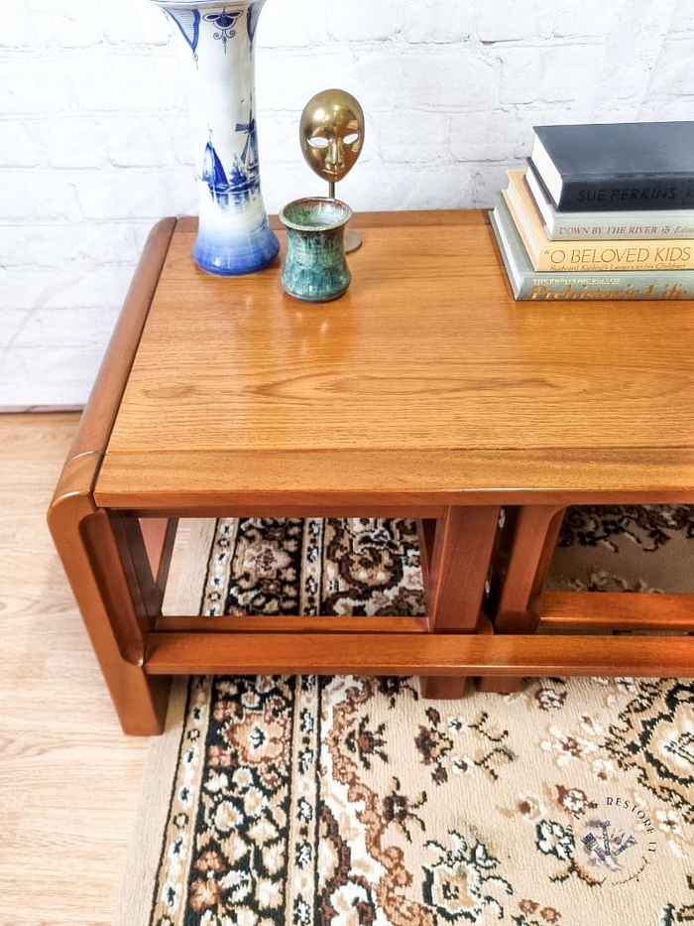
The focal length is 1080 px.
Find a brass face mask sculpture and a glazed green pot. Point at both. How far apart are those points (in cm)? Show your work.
Brass face mask sculpture: at (333, 141), depth ≈ 125.4 cm
Glazed green pot: at (315, 249), depth ≈ 120.9 cm
Gap in the image plane ≈ 13.6 cm
Depth gap = 125.4 - 120.9 = 4.5 cm
Straight-line distance = √(gap in the image plane² + depth gap²) = √(13.6² + 4.5²) = 14.3 cm
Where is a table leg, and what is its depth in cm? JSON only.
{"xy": [108, 610], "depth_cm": 116.3}
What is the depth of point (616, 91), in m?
1.416
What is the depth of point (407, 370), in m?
1.168
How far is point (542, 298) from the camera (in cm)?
126.1
